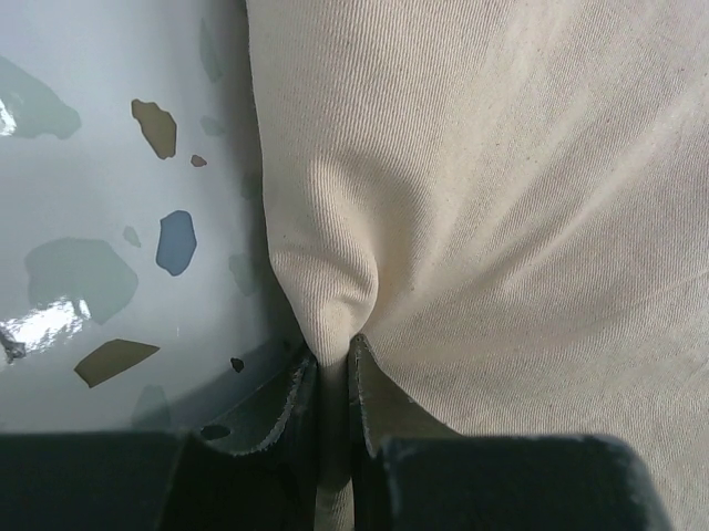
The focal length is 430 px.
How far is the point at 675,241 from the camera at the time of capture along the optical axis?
6.61 inches

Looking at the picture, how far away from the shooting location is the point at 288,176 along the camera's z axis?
0.377 ft

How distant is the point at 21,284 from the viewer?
0.237ft

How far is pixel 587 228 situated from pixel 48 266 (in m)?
0.169

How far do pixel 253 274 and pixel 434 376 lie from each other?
79 mm

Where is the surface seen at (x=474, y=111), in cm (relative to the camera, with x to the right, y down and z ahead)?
(3.4, -4.7, 12.9)

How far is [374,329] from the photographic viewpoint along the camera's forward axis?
0.153m

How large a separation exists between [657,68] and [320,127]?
0.420 ft

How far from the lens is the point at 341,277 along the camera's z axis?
0.404 ft

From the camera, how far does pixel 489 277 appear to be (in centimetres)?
16.1

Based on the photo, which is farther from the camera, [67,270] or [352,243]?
[352,243]

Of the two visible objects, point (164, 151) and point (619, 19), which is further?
point (619, 19)

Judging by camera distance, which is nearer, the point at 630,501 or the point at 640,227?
the point at 630,501

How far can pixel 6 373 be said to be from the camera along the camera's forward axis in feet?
0.231

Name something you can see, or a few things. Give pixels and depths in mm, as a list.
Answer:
- cloth [476,199]: 147 mm

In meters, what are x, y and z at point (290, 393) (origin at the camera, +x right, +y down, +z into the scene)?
(-0.015, 0.027, 0.093)

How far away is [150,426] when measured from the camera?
9.6cm

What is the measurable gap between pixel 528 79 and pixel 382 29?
0.061 metres
